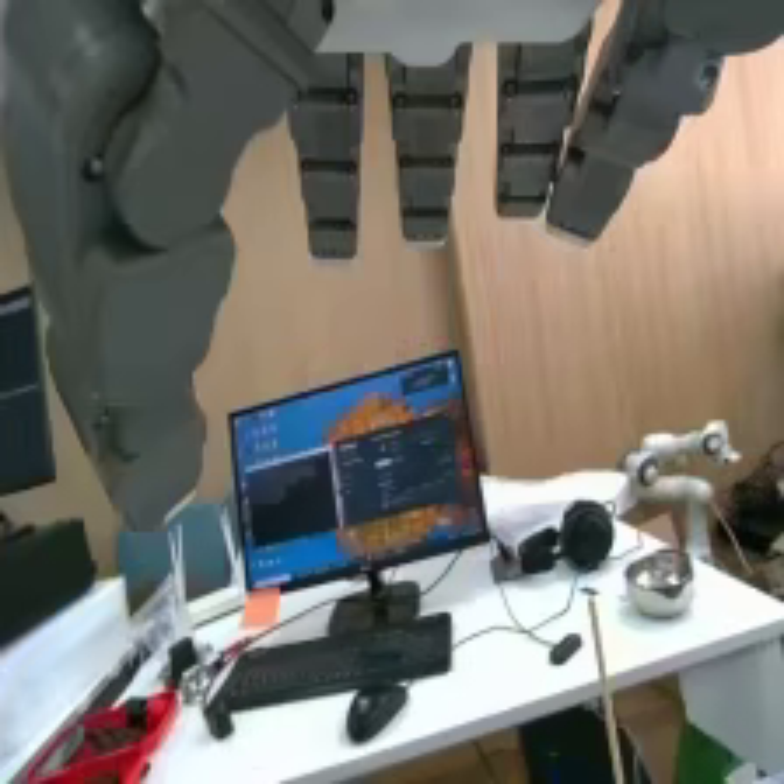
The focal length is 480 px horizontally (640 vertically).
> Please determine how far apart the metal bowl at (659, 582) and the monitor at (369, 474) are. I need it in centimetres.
My estimate is 57.1 cm.
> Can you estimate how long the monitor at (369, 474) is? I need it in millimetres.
527 mm end to end.
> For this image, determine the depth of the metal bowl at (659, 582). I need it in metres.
Roughly 0.780 m from the viewpoint.
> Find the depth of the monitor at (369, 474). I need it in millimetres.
It's about 1053 mm away.
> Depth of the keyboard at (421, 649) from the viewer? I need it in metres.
About 0.843 m.
